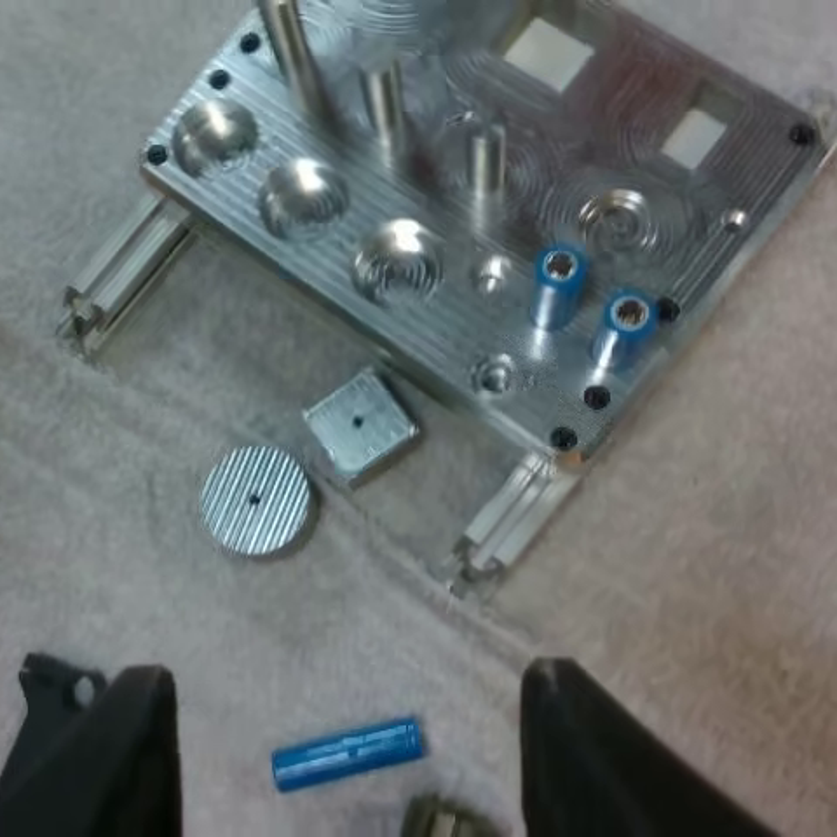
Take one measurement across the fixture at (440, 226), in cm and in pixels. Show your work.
True size ≈ 24.7 cm
Edge pixels: (199, 74), (664, 369)
Size in the image = √((664 - 199)² + (369 - 74)²) = 551 px
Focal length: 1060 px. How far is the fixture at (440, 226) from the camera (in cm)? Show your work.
Depth = focal length × true size / size in the image = 1060 × 24.7 / 551 = 47.5 cm
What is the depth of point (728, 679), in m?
0.452
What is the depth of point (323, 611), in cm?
48.6
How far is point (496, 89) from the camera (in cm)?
46.9
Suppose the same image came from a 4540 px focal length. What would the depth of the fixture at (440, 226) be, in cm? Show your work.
Depth = focal length × true size / size in the image = 4540 × 24.7 / 551 = 203.5 cm
